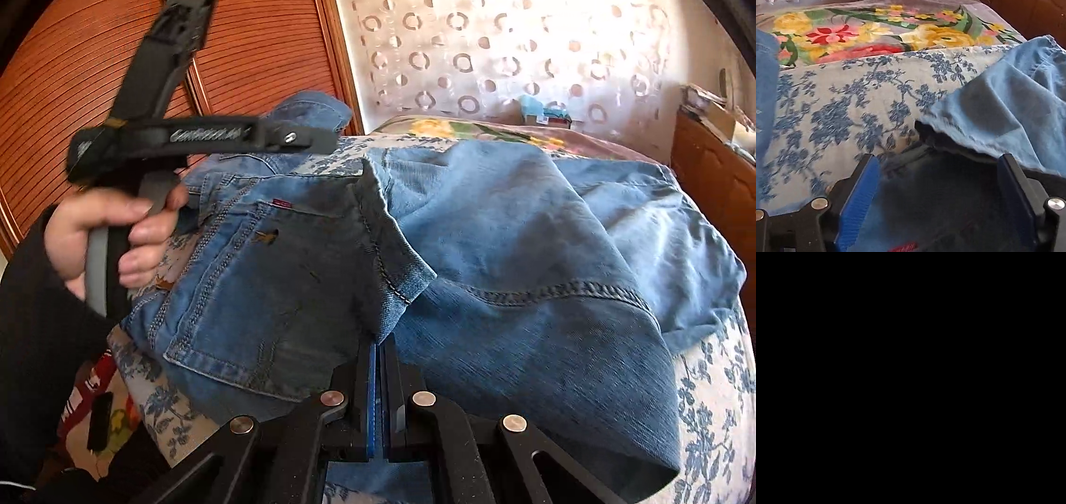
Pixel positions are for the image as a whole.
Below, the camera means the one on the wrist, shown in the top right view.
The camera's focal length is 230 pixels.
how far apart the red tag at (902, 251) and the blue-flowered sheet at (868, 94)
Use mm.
186
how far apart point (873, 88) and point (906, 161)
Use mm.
128
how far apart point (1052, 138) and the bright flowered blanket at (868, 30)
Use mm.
880
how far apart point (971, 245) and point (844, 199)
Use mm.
84
